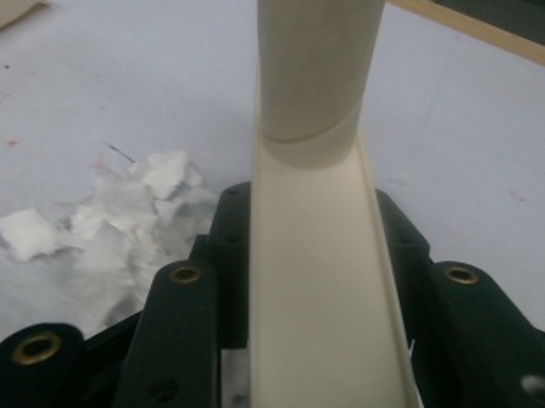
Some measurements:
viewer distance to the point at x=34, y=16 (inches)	9.7
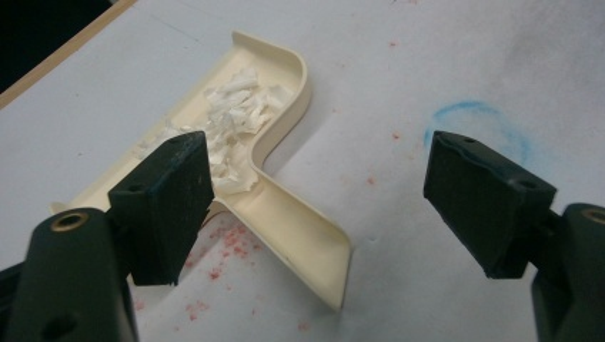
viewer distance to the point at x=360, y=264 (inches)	5.5
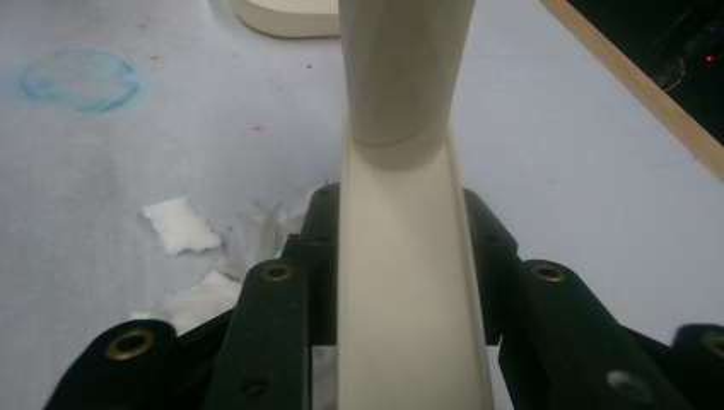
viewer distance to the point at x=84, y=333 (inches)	4.7
